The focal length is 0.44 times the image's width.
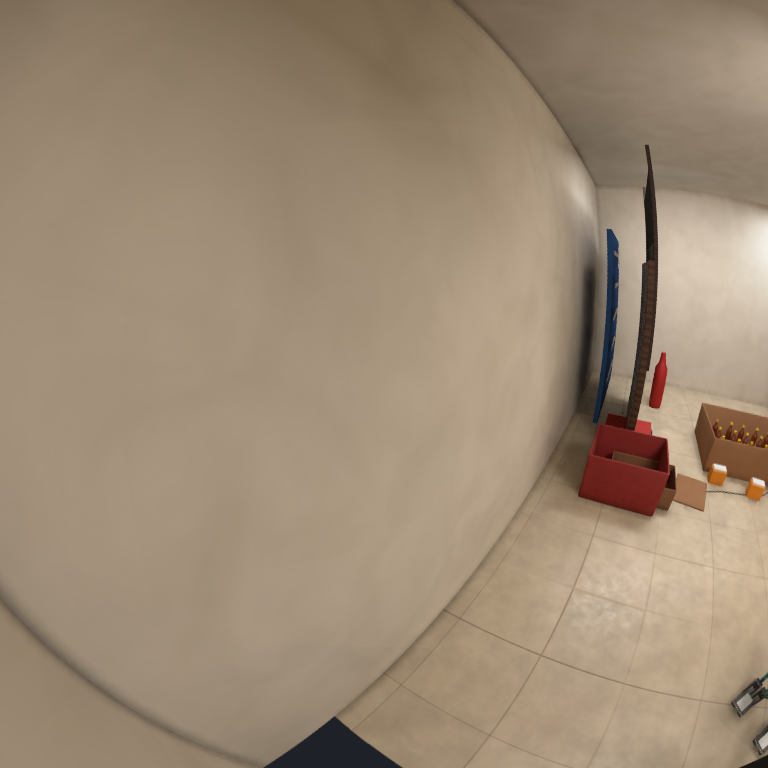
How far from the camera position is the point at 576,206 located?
7.358ft

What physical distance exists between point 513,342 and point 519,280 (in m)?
0.268

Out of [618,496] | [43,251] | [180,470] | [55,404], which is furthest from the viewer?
[618,496]

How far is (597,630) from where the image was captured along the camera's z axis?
106.4cm

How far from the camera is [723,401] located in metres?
2.834

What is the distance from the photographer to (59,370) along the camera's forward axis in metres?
0.275

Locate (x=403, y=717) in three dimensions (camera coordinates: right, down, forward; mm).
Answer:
(78, 1335, 864)

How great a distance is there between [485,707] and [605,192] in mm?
5289

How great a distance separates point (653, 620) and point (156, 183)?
2299 mm

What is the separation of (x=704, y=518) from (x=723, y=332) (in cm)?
305.7

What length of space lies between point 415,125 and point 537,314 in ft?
3.861

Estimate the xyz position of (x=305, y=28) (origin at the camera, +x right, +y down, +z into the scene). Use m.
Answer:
(-0.154, -0.699, 0.376)

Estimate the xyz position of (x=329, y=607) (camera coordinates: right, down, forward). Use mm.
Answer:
(-143, 587, 737)

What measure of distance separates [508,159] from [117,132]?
1337 mm

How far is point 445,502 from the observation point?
1.106m

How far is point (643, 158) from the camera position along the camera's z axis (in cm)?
200.9

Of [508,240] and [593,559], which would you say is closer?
[508,240]

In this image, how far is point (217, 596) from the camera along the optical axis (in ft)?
1.600

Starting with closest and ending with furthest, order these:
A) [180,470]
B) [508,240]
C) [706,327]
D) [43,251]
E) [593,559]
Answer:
[43,251], [180,470], [508,240], [593,559], [706,327]

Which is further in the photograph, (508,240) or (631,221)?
(631,221)

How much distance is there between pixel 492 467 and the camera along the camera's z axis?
1.408m

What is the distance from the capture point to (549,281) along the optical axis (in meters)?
1.680
